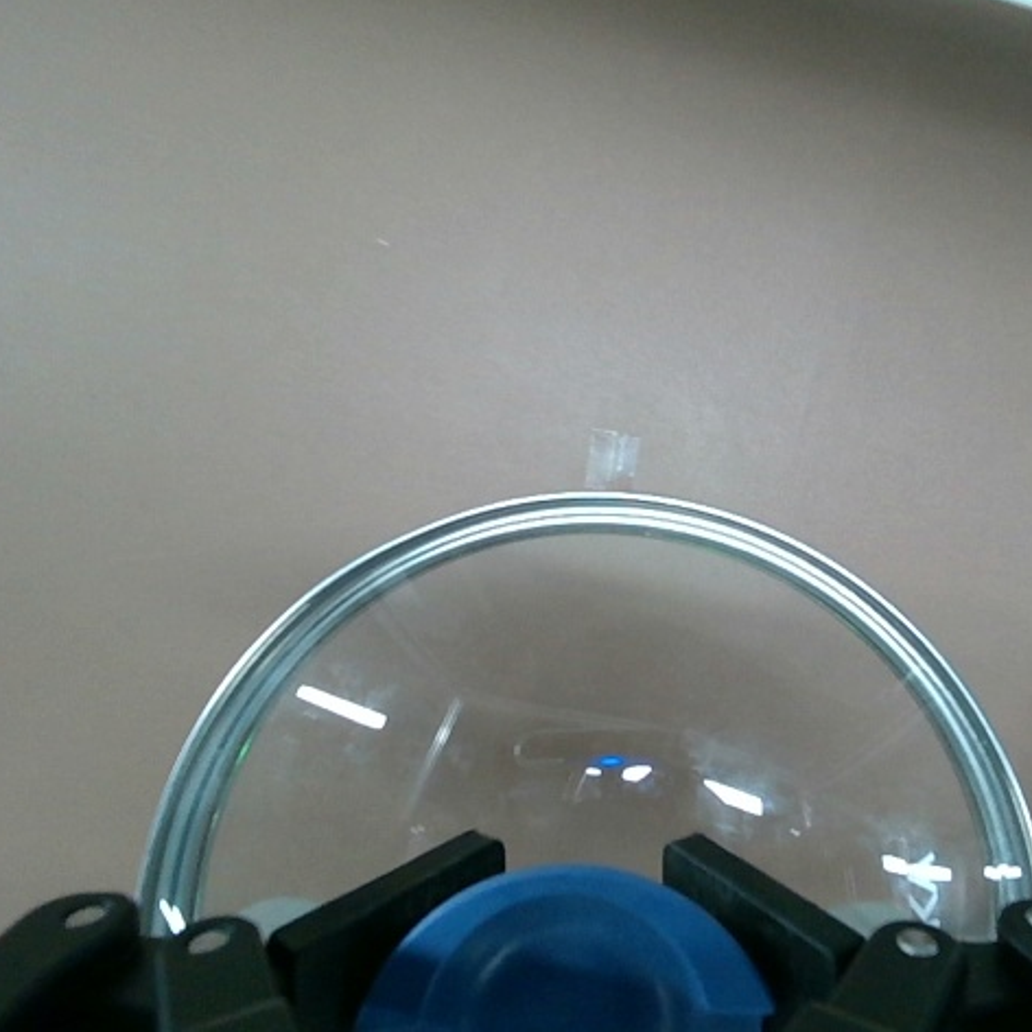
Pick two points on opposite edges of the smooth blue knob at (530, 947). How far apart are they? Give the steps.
Real span ≈ 4.4 cm
Opposite edges: (396, 947), (740, 947)
Span in pixels = 740 - 396 = 344 px
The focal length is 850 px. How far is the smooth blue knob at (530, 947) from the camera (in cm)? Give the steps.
Distance from the camera = focal length * real span / span in pixels = 850 * 4.4 / 344 = 10.9 cm
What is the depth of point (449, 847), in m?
0.137
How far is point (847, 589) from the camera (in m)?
0.175
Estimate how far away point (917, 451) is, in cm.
43.0
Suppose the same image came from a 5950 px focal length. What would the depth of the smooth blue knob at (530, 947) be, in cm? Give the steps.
Distance from the camera = focal length * real span / span in pixels = 5950 * 4.4 / 344 = 76.1 cm
